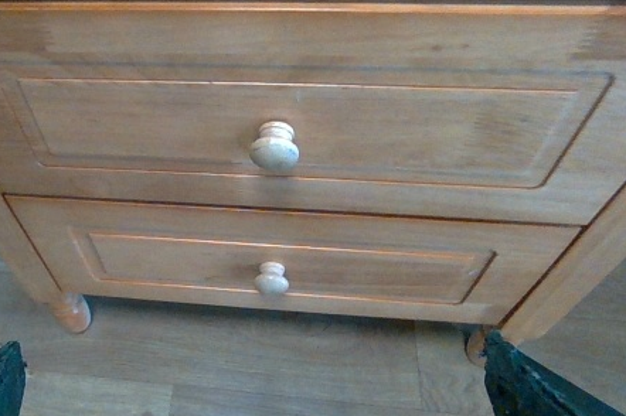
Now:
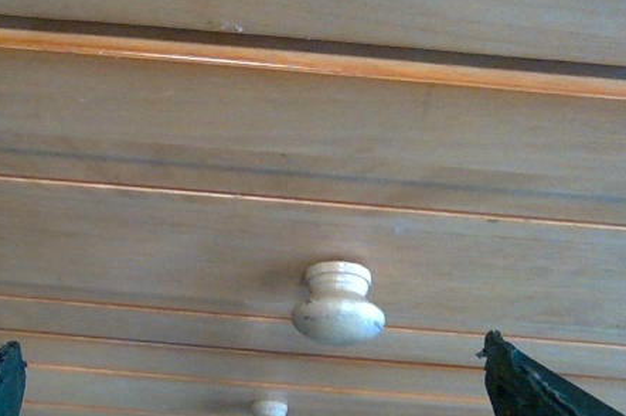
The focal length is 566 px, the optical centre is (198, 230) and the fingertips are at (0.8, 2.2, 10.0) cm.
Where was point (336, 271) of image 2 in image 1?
[271, 126]
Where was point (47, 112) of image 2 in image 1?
[118, 41]
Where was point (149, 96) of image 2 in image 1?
[161, 29]
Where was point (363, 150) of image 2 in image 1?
[264, 49]
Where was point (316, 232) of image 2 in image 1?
[257, 103]
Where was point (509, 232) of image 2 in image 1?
[357, 95]
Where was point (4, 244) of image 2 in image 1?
[98, 125]
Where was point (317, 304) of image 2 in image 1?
[258, 141]
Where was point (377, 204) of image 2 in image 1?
[282, 81]
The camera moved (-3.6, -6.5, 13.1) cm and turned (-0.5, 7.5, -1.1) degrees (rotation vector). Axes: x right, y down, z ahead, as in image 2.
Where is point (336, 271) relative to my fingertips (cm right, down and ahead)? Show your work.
In image 1: (271, 126)
Lens distortion: small
Corrected for the turn = (271, 126) rotated by (0.5, -7.5, 1.1) degrees = (199, 122)
Shift in y = 122 - 271 = -149 px
Pixels from centre = 122 - 230 = -108 px
Depth = (focal length · move down - pixels from centre · move ahead) / shift = (566 · (-6.5) - (-108) · 13.1) / (-149) = (-3679 - (-1414.8)) / (-149) = -2264.2 / (-149) = 15.2 cm
Right of the camera = (x - centre x) · depth / focal length = (336 - 198) · 15.2 / 566 = 3.7 cm
Down from the camera = (y - centre y) · depth / focal length = (271 - 230) · 15.2 / 566 = 1.1 cm
Offset = (right, down, depth) - fingertips = (3.7, 1.1, 15.2) - (0.8, 2.2, 10.0) = (2.9, -1.1, 5.2) cm
Between the fingers? no
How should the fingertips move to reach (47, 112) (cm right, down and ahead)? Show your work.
In image 1: (118, 41)
Lens distortion: small
Corrected for the turn = (118, 41) rotated by (0.5, -7.5, 1.1) degrees = (44, 28)
Shift in y = 28 - 112 = -84 px
Pixels from centre = 28 - 230 = -202 px
Depth = (focal length · move down - pixels from centre · move ahead) / shift = (566 · (-6.5) - (-202) · 13.1) / (-84) = (-3679 - (-2646.2)) / (-84) = -1032.8 / (-84) = 12.3 cm
Right of the camera = (x - centre x) · depth / focal length = (47 - 198) · 12.3 / 566 = -3.3 cm
Down from the camera = (y - centre y) · depth / focal length = (112 - 230) · 12.3 / 566 = -2.6 cm
Offset = (right, down, depth) - fingertips = (-3.3, -2.6, 12.3) - (0.8, 2.2, 10.0) = (-4.1, -4.8, 2.3) cm
Between the fingers? no
